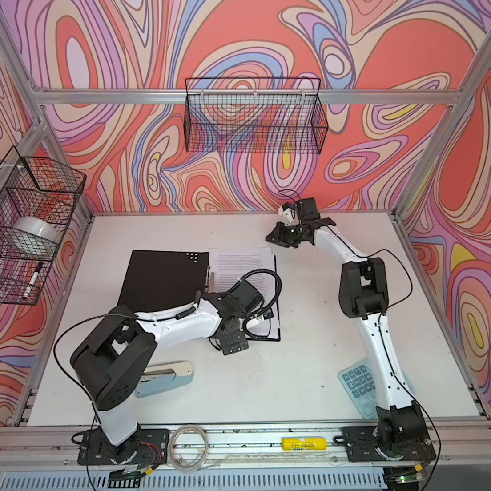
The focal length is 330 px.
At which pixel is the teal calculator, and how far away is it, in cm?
(357, 379), 83.4 cm
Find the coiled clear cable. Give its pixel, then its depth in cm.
(172, 456), 73.2 cm
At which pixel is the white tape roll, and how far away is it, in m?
(36, 225), 0.754 m
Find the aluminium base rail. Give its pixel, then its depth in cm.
(468, 444), 76.7 cm
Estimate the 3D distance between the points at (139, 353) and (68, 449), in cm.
49.5
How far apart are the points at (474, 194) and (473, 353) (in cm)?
44.2
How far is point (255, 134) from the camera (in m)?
1.048
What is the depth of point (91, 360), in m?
0.481
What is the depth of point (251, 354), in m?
0.891
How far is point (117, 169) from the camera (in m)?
1.133
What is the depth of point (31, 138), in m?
0.893
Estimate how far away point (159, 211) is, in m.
1.262
